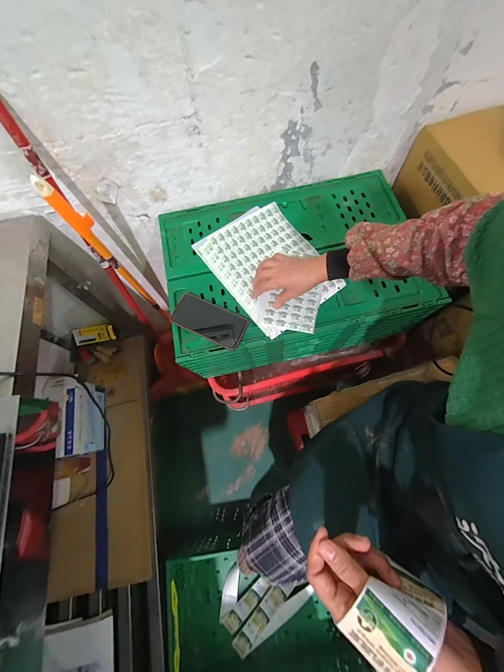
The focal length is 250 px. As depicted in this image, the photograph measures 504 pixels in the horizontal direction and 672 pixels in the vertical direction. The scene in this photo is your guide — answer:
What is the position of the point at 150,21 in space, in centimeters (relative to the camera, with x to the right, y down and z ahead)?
(-15.1, -46.5, 37.6)

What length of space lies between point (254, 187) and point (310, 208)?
154 millimetres

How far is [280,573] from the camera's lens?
0.41 meters

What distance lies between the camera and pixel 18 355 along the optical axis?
46.9 centimetres

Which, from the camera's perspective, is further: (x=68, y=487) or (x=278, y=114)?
(x=68, y=487)

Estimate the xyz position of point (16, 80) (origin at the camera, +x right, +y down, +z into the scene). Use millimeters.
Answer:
(-375, -406, 403)

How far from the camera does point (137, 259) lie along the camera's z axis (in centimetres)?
79.2

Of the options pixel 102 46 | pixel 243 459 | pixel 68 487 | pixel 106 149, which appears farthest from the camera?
pixel 243 459

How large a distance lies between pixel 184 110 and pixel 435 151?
53.9cm

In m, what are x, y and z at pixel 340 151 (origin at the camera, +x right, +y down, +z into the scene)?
(0.214, -0.446, 0.615)

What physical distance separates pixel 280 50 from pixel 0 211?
2.194 feet

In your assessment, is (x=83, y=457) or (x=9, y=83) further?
(x=83, y=457)

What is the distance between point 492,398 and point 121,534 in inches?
42.96

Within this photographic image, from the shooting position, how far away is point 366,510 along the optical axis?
39.3 centimetres

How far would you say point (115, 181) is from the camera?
0.57 m

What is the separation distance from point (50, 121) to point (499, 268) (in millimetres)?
711

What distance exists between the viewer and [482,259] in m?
0.27

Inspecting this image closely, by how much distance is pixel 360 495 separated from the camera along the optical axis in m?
0.40

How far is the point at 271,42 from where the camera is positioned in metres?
0.42

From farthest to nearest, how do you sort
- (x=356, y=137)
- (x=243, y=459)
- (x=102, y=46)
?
1. (x=243, y=459)
2. (x=356, y=137)
3. (x=102, y=46)

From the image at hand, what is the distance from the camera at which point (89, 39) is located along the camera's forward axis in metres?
0.38

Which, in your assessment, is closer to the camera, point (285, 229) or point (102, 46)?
point (102, 46)

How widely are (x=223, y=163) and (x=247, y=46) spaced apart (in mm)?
192
